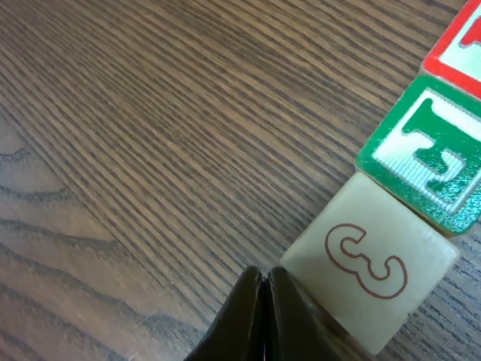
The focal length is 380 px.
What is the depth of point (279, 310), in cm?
6.9
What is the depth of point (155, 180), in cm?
14.1
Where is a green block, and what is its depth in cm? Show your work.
Location: (446, 146)
Edges: (406, 203), (478, 102)
Size in pixels = √((478 - 406)² + (203 - 102)²) = 124 px
Real size ≈ 3.0 cm
Distance from the camera = focal length · real size / size in pixels = 380 · 3.0 / 124 = 9.2 cm
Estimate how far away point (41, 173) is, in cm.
15.6
